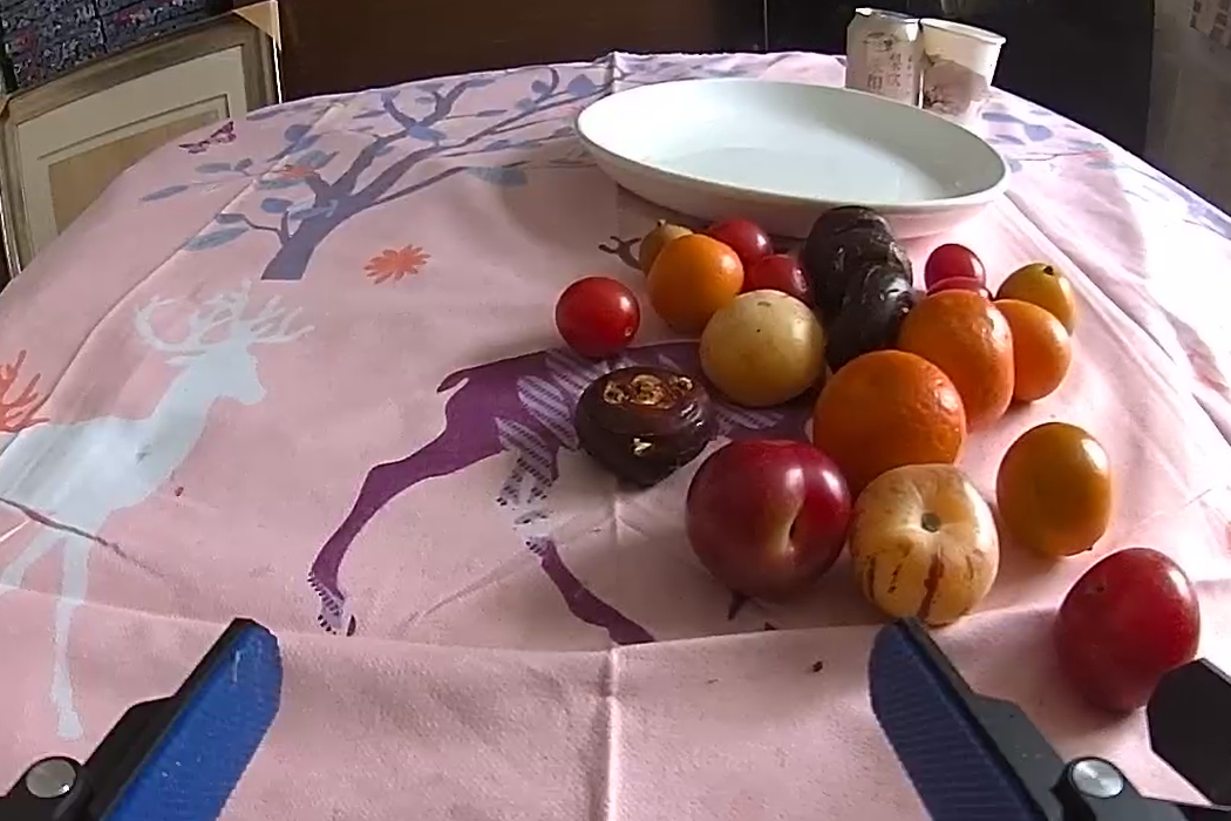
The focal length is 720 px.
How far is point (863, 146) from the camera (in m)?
0.44
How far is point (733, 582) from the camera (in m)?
0.17
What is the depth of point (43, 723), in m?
0.15
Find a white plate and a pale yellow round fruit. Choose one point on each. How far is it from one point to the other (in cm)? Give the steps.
White plate: pixel (775, 154), depth ~ 43.1 cm
Pale yellow round fruit: pixel (762, 345), depth ~ 22.7 cm
Difference in the image plane ~ 16.5 cm
Depth difference = 43.1 - 22.7 = 20.4 cm
Total distance = sqrt(difference in the image plane**2 + depth difference**2) = sqrt(16.5**2 + 20.4**2) = 26.2 cm
